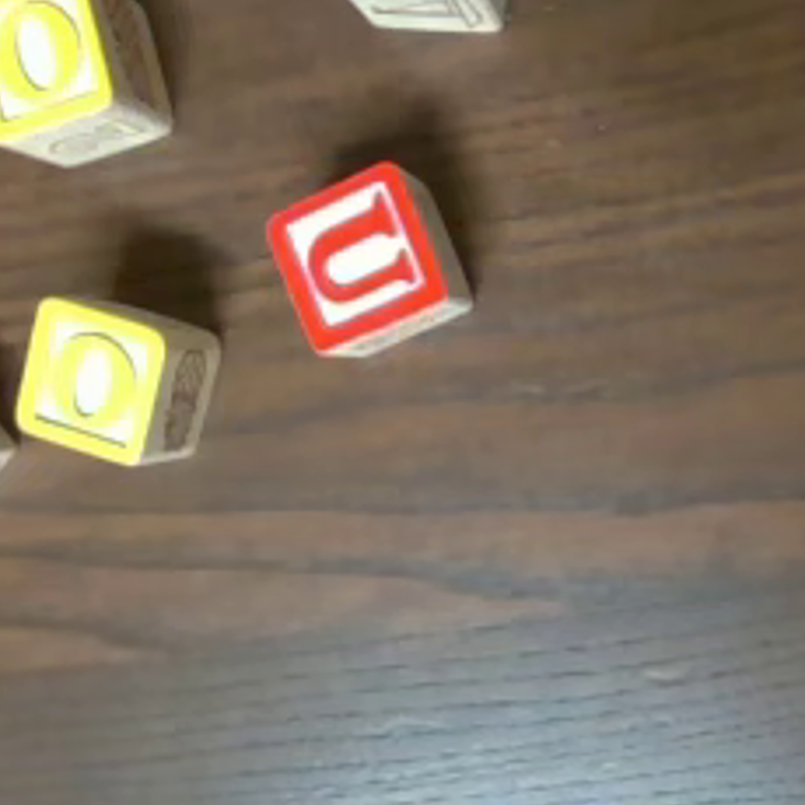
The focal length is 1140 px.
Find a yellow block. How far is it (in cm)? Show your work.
Location: (96, 348)
Edge pixels: (76, 449), (108, 310)
Apparent span = sqrt((108 - 76)^2 + (449 - 310)^2) = 143 px
Physical span: about 3.1 cm
Distance from the camera = focal length * physical span / apparent span = 1140 * 3.1 / 143 = 24.7 cm
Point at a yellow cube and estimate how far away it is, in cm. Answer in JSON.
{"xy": [57, 36], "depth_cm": 23.0}
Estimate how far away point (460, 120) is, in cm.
24.9
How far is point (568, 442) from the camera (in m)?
0.257
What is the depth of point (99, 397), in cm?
24.1
